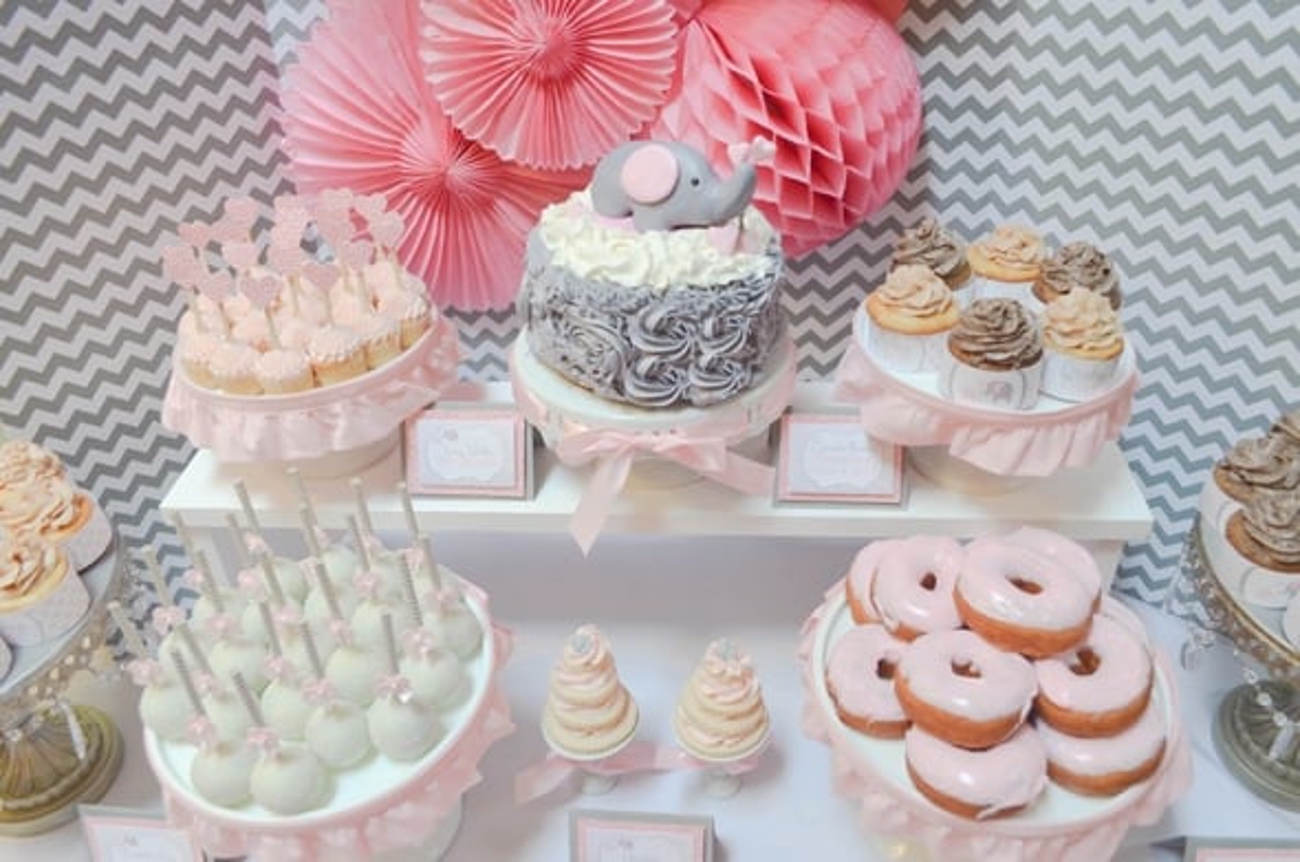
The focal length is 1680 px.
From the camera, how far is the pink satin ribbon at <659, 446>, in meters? 1.180
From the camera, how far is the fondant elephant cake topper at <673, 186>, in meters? 1.148
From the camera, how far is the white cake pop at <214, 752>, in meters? 1.086
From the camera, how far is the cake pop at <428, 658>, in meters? 1.123
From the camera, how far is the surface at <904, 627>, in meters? 1.134
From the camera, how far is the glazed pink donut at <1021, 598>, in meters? 1.106
